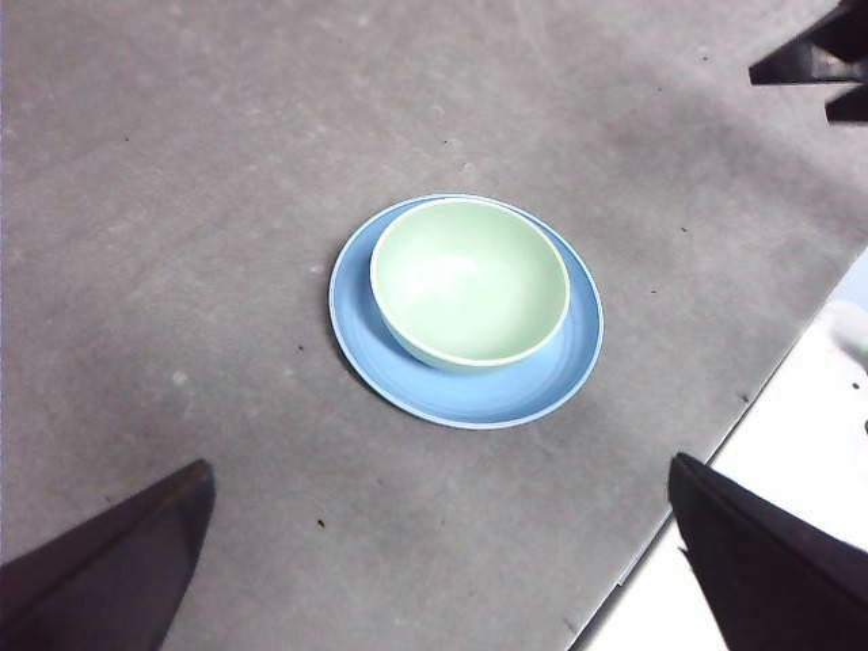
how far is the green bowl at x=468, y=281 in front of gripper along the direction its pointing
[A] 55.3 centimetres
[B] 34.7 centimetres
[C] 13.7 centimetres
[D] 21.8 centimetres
[B] 34.7 centimetres
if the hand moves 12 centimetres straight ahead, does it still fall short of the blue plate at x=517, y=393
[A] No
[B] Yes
[B] Yes
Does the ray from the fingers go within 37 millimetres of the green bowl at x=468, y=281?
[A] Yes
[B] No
[B] No
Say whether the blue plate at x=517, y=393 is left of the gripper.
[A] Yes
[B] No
[B] No
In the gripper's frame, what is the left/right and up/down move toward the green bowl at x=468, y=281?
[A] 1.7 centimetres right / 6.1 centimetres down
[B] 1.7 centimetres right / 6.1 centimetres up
[A] 1.7 centimetres right / 6.1 centimetres down
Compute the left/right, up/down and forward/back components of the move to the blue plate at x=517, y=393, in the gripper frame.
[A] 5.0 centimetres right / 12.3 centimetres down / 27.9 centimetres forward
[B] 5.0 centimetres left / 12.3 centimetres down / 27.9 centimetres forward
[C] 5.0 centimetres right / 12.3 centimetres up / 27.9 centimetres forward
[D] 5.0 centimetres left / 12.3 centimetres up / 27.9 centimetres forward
[A] 5.0 centimetres right / 12.3 centimetres down / 27.9 centimetres forward
